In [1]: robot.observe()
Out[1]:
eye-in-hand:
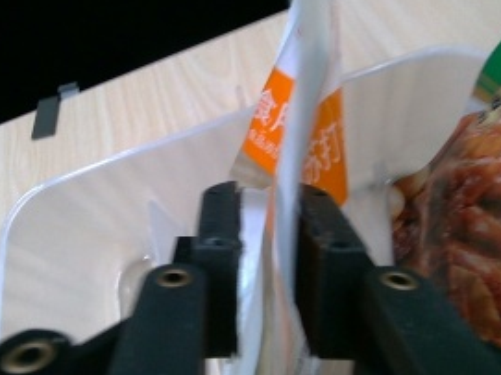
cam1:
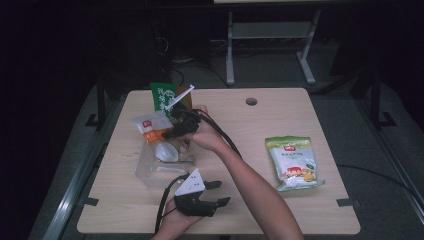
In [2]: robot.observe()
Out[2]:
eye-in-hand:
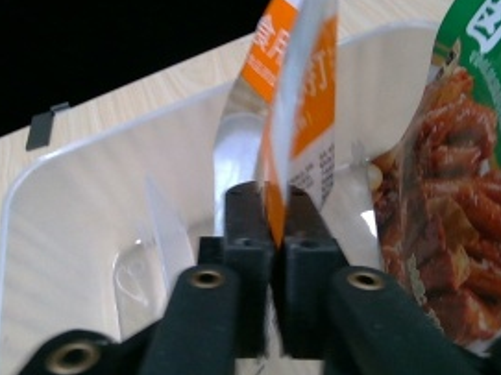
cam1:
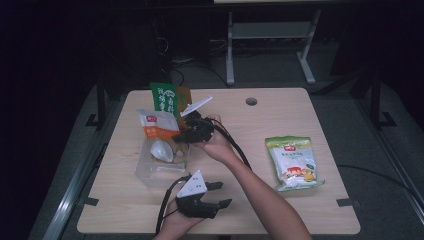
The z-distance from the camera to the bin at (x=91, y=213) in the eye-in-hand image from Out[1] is 21.3 centimetres.
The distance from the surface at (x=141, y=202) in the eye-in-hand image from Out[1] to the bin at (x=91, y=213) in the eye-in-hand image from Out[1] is 2.7 centimetres.
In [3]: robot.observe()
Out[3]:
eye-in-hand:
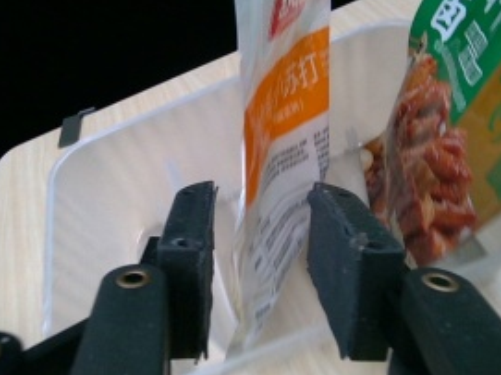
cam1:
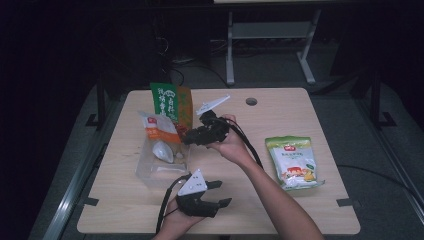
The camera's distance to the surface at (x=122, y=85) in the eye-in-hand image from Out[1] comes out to 35.1 centimetres.
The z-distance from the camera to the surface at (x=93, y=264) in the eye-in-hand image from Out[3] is 23.2 centimetres.
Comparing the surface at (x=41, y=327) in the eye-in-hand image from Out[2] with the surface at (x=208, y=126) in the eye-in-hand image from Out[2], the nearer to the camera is the surface at (x=41, y=327) in the eye-in-hand image from Out[2].
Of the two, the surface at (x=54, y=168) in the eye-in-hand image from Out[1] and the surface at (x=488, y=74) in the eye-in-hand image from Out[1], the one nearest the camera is the surface at (x=488, y=74) in the eye-in-hand image from Out[1].
